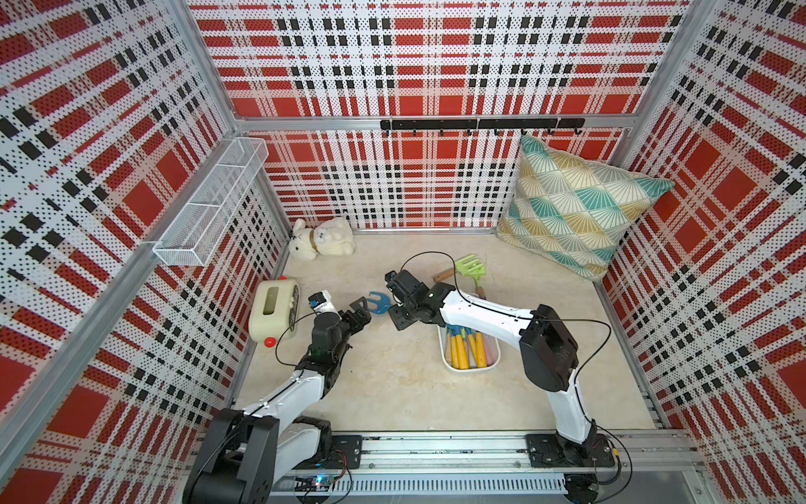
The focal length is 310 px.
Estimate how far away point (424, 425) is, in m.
0.796
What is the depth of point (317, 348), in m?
0.672
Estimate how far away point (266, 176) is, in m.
1.075
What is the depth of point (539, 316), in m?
0.529
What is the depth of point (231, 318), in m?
0.921
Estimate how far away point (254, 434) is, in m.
0.421
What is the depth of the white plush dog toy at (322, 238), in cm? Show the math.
Endpoints: (321, 220), (322, 255)
Physical size: about 12.6 cm
Apparent size = sqrt((322 - 321)^2 + (255 - 220)^2) = 35 px
Distance from the camera = focal length * physical size / apparent size = 310 * 12.6 / 35 = 111.6 cm
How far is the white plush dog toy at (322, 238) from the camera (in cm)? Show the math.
Endpoints: (289, 239), (355, 237)
Physical size: about 23.3 cm
Apparent size = sqrt((355 - 289)^2 + (239 - 237)^2) = 66 px
Distance from the camera = focal length * physical size / apparent size = 310 * 23.3 / 66 = 109.4 cm
